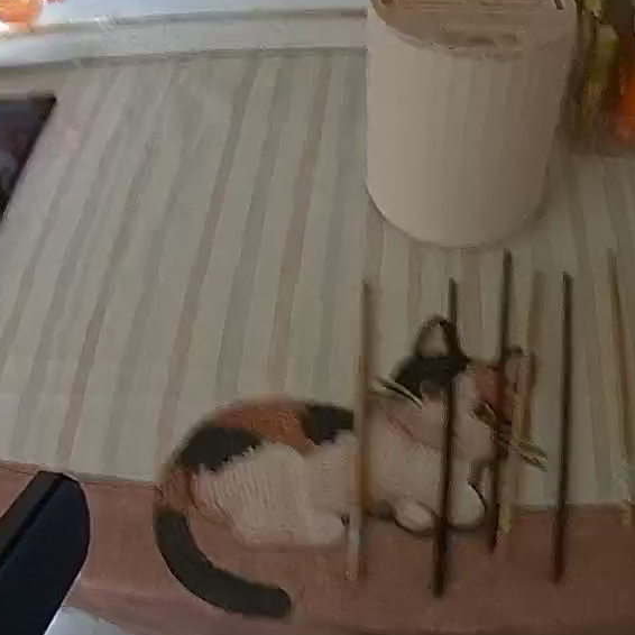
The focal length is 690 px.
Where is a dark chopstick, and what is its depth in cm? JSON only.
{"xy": [558, 562], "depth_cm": 42.1}
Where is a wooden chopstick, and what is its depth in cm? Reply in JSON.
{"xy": [365, 355], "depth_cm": 51.1}
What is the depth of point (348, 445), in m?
0.473
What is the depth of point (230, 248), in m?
0.569
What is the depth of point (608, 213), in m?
0.580
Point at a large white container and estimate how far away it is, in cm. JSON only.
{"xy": [470, 30], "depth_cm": 41.2}
